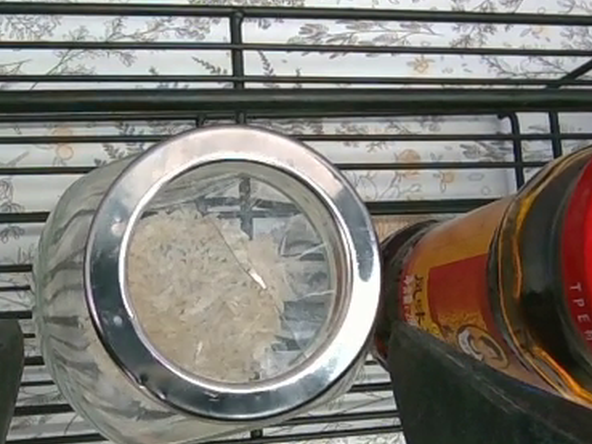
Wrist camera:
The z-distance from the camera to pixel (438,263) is 7.6 inches.
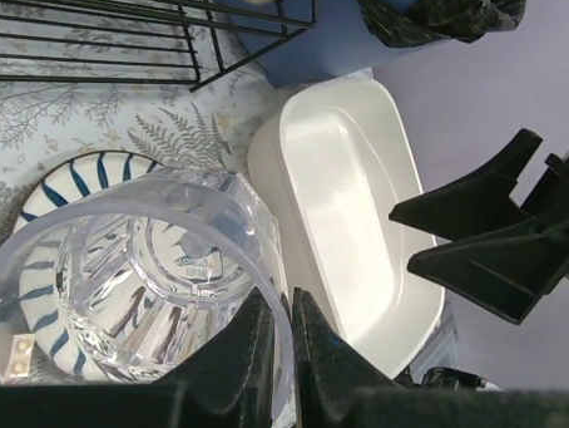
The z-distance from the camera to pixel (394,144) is 27.9 inches.
